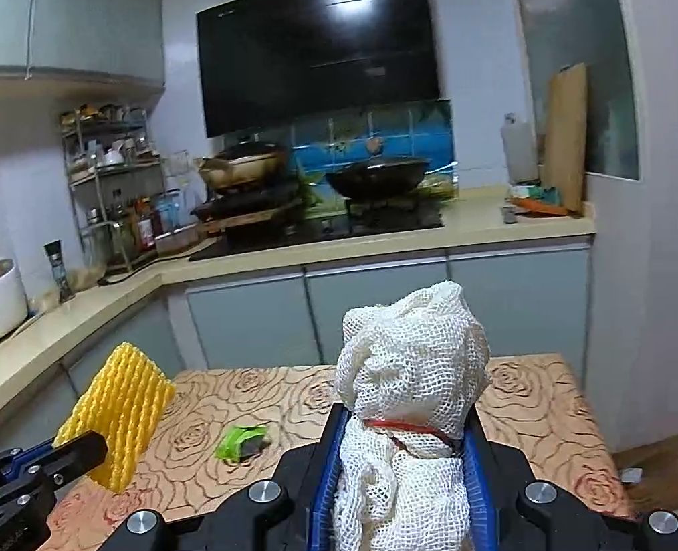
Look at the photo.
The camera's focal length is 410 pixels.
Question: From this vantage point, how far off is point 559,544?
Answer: ~52 millimeters

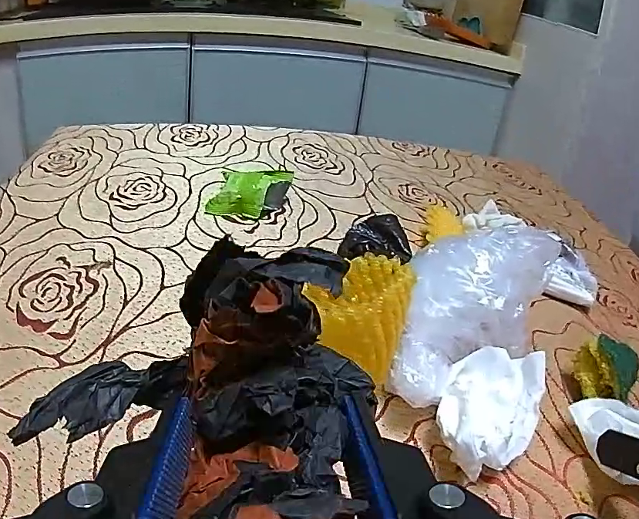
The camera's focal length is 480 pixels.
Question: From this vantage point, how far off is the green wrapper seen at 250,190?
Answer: ~364 millimeters

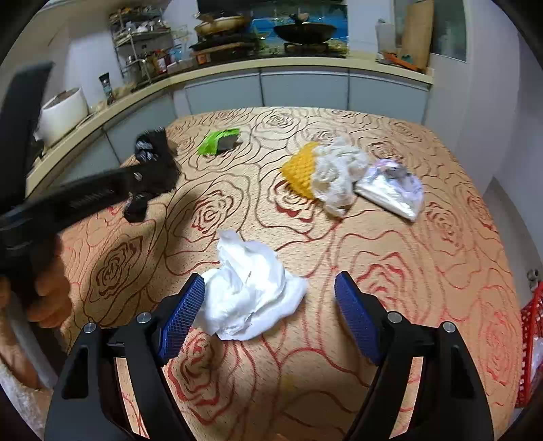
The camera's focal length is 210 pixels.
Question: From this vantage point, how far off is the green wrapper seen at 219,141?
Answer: ~289 millimeters

